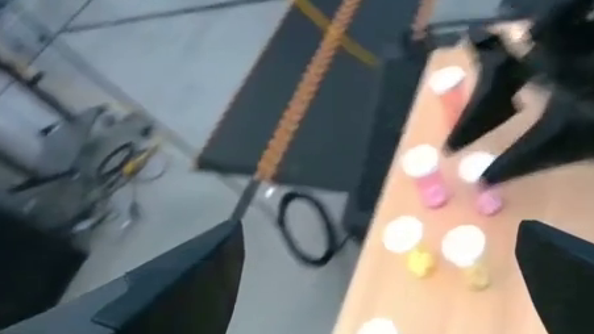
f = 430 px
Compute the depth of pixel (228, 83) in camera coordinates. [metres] 2.577 metres
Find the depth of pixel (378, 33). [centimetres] 219.6 centimetres
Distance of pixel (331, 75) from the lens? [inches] 85.6 inches
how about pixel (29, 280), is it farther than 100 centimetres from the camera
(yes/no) yes
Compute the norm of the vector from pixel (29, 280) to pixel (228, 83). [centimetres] 138.4 centimetres
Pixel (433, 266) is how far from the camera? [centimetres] 34.6 centimetres
